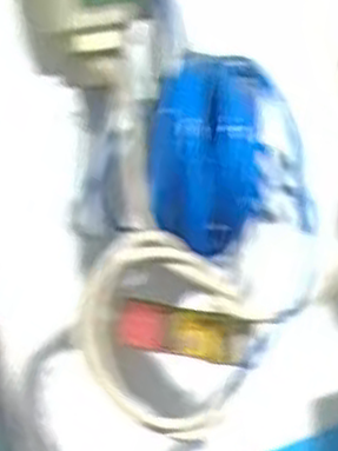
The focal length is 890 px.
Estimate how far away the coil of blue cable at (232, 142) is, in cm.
63.0
